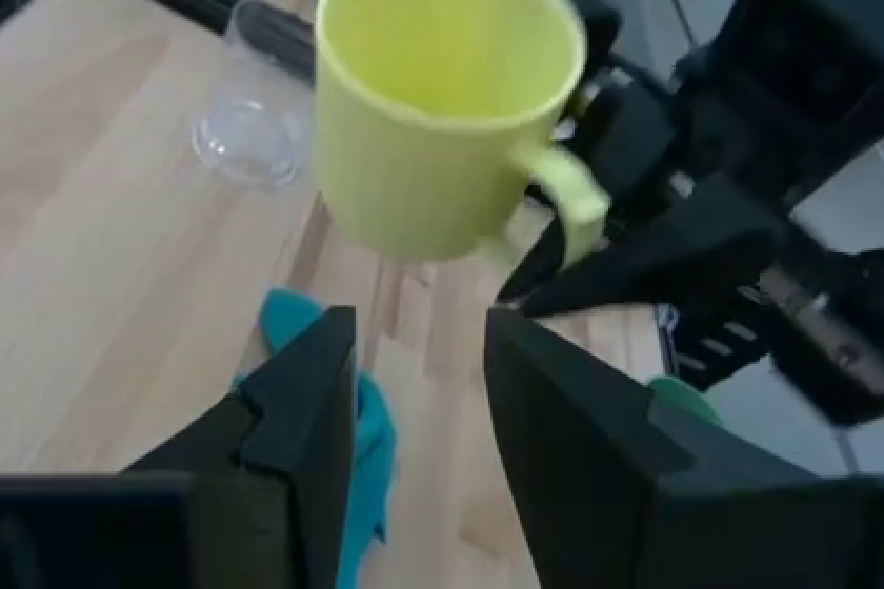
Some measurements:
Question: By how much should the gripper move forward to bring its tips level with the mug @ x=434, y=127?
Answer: 3.7 inches

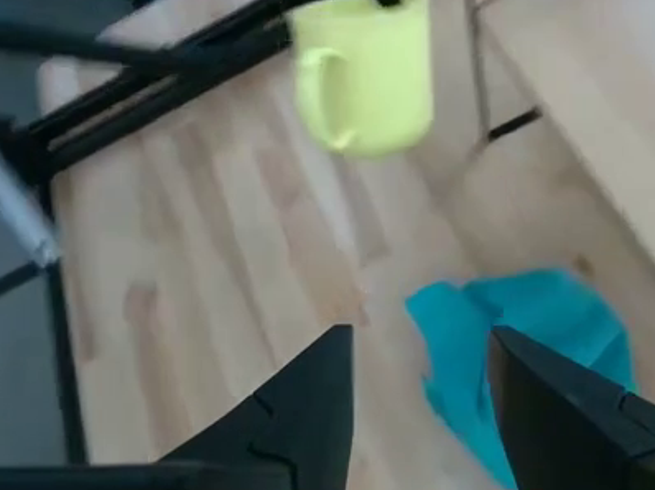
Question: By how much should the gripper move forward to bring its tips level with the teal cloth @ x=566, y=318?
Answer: 9.2 inches

